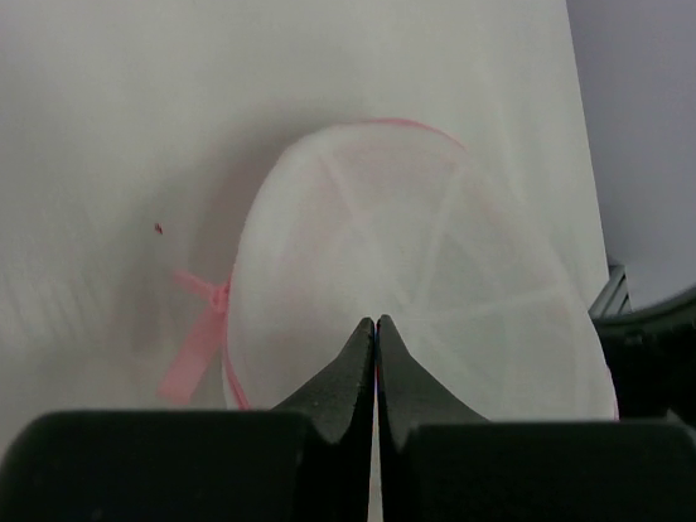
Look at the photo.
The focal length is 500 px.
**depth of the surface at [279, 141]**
8.3 inches.

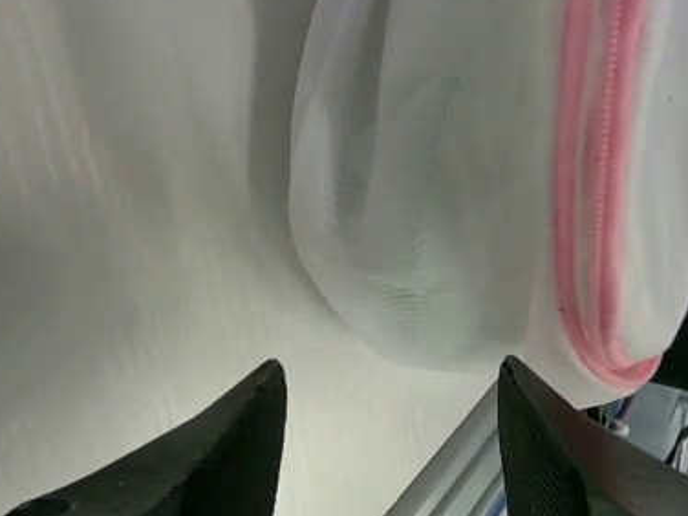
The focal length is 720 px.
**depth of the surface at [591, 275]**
5.9 inches.

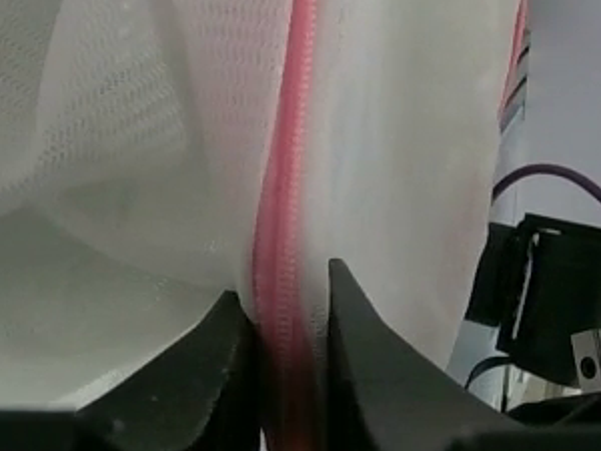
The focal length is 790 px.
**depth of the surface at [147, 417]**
3.1 inches.

